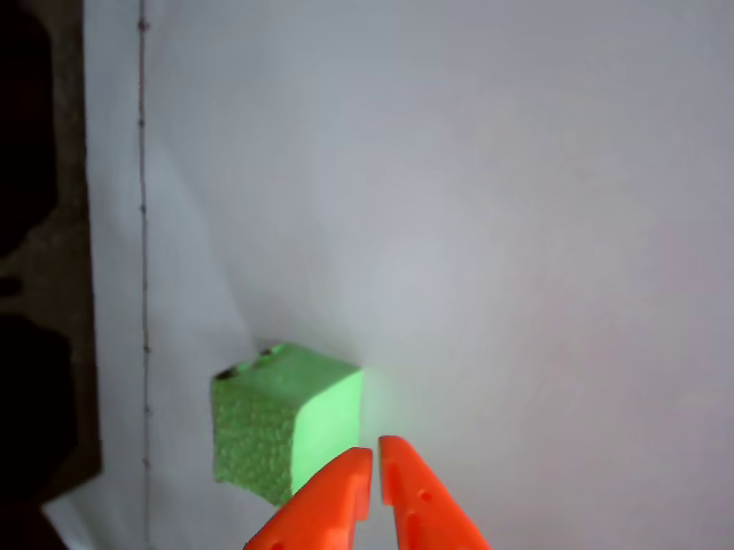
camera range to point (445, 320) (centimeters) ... 10.0
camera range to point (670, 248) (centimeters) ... 7.3
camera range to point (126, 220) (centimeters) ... 16.6
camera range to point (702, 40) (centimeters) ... 6.5
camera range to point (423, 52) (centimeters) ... 9.1
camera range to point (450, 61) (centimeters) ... 8.8
